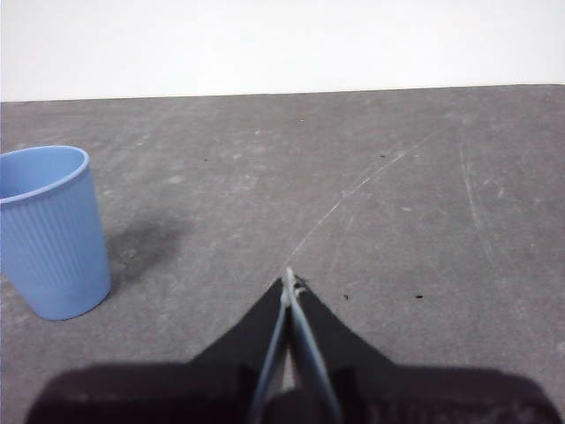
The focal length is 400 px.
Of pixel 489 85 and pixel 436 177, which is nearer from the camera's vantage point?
pixel 436 177

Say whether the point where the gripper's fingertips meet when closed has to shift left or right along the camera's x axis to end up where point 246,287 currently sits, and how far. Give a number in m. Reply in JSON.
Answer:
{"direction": "left", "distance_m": 0.033}

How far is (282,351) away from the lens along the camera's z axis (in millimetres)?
111

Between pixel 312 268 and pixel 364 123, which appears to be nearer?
pixel 312 268

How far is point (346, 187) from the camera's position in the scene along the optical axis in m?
0.43

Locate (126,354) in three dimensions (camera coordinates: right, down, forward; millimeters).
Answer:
(-107, 95, 263)

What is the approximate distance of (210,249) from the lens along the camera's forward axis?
35.2 cm

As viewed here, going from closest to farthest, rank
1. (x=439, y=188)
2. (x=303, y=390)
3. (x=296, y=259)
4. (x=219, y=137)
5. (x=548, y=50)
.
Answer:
1. (x=303, y=390)
2. (x=296, y=259)
3. (x=439, y=188)
4. (x=219, y=137)
5. (x=548, y=50)

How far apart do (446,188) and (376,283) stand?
16.5 centimetres

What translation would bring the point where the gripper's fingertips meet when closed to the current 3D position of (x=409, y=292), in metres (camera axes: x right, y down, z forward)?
(0.088, 0.035, 0.161)

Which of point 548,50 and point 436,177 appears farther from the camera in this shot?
point 548,50

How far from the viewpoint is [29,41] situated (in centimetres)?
69.8

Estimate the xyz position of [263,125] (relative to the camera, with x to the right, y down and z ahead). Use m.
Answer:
(-0.039, -0.127, 0.595)

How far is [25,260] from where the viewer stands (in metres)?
0.25

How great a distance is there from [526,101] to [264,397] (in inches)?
27.04

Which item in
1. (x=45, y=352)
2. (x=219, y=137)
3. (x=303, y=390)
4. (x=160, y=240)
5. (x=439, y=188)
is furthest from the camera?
(x=219, y=137)

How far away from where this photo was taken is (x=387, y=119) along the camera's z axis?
58.8cm

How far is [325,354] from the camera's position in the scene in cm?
8.3

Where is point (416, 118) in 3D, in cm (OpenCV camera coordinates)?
(18.6, -13.5, 58.5)

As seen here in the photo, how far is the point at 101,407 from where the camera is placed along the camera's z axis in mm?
52

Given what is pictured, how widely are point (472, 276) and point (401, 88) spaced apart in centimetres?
48.1

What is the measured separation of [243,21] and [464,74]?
1.259 feet

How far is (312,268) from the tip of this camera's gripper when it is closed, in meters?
0.19

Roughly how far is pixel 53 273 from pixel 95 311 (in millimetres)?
49

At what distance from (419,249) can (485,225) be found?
72mm

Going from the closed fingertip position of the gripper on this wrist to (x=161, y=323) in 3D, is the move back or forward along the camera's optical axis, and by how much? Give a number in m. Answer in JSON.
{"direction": "forward", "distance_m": 0.150}

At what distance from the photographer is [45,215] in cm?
24.2
